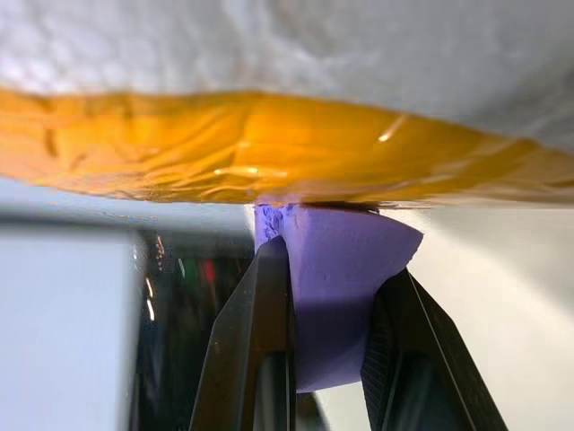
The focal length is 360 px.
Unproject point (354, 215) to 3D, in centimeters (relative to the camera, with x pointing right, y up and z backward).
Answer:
(1.2, 0.0, -6.2)

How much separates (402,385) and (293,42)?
5.9 centimetres

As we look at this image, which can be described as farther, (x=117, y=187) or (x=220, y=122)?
(x=117, y=187)

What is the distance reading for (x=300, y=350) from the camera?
7.2 cm

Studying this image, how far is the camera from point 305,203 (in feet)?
0.208

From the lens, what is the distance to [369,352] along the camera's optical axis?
0.244ft

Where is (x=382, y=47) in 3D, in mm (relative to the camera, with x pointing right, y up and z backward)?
(11, 20, -41)

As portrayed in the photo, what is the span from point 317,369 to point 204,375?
0.088 ft

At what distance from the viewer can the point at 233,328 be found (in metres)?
0.061

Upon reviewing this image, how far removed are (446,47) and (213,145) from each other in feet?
0.108

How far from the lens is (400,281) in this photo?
70 mm

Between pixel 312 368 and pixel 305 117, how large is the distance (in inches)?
2.07

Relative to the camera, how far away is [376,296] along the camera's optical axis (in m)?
0.070

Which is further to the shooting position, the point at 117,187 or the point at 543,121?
the point at 117,187

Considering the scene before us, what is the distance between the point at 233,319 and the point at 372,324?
1.14 inches

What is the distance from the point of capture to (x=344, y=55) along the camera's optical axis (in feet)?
0.137

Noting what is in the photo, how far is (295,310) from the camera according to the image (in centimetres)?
6.8

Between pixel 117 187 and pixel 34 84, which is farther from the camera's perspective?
pixel 117 187

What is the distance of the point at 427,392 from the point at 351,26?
58 mm

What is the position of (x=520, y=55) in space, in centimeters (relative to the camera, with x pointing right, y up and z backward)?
(2.8, 1.9, -4.2)

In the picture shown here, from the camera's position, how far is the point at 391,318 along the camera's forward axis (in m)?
0.065
